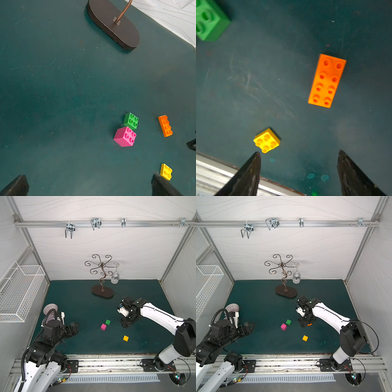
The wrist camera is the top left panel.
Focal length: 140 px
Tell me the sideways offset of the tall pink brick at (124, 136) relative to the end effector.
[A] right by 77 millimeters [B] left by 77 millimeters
A
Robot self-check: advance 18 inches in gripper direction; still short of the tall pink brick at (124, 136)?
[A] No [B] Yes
A
